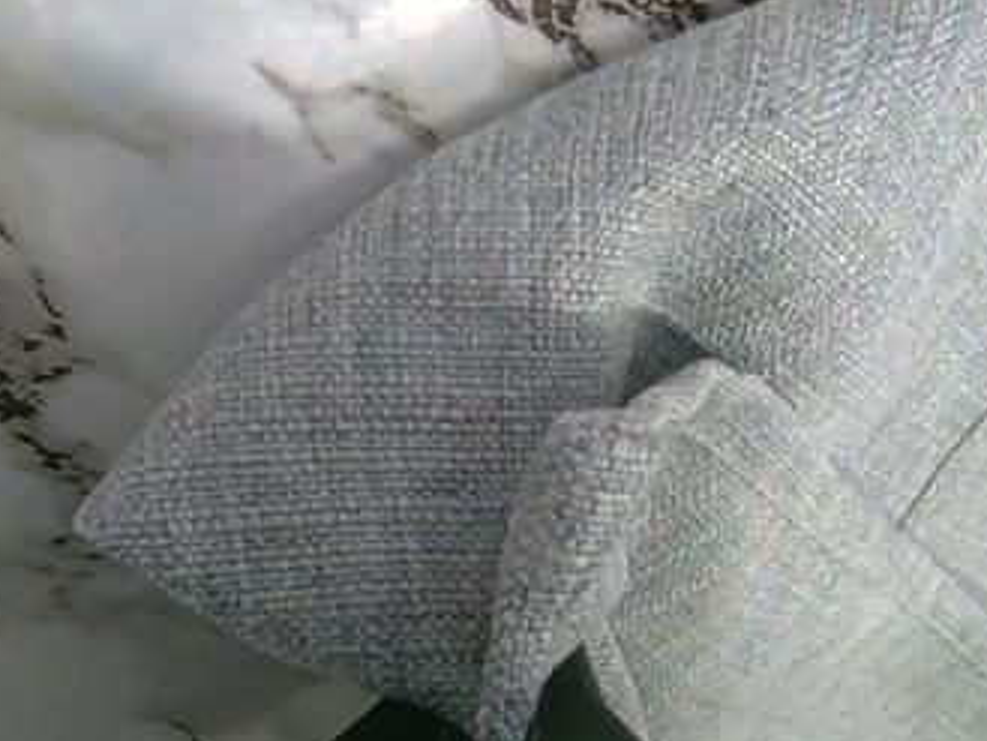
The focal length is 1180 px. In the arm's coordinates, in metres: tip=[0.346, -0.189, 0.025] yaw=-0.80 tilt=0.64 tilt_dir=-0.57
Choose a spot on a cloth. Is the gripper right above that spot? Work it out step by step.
Cloth: pixel (814, 367)
Where the gripper would land: (481, 601)
Error right in the picture ≈ 0.049 m
Error up in the picture ≈ 0.021 m
Picture right, in the arm's axes = (cos(yaw), sin(yaw)) = (cos(-0.80), sin(-0.80)) = (0.697, -0.717)
Picture up, in the arm's axes = (-sin(yaw), cos(yaw)) = (0.717, 0.697)
Move = error right * picture right + error up * picture up = 0.049 * (0.697, -0.717) + 0.021 * (0.717, 0.697) = (0.049, -0.020) m
Target = tip + move = (0.346, -0.189) + (0.049, -0.020) = (0.395, -0.209) m
Distance to move = sqrt(0.049^2 + (-0.020)^2) = 0.053 m
Lined up (within 0.02 m)? 0.053 >= 0.02, so no
